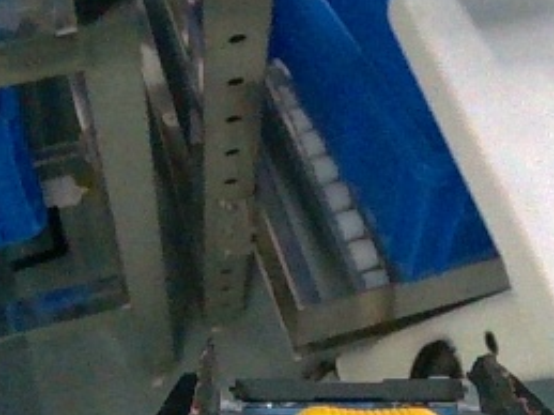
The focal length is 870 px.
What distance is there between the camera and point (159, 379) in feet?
3.471

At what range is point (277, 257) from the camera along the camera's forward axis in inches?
32.50

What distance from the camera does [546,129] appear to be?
15.97 inches

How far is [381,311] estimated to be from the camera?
0.797 metres

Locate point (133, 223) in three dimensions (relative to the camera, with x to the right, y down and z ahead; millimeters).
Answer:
(-123, 13, 733)

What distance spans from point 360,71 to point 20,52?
31.0 centimetres

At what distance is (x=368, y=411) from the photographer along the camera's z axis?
8.9 cm

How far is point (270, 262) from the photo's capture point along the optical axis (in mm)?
841

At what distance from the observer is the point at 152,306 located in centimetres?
86.9

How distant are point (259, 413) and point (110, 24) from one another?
1.509 ft

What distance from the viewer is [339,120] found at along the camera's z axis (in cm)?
80.7

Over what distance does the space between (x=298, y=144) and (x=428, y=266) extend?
183 millimetres

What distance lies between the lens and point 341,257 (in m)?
0.795

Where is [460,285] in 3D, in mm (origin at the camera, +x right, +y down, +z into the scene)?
(172, 73, 810)

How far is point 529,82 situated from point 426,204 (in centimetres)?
28.4

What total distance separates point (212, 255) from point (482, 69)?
0.530 meters

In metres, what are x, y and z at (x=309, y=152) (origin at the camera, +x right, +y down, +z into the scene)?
(0.031, -0.055, 0.851)
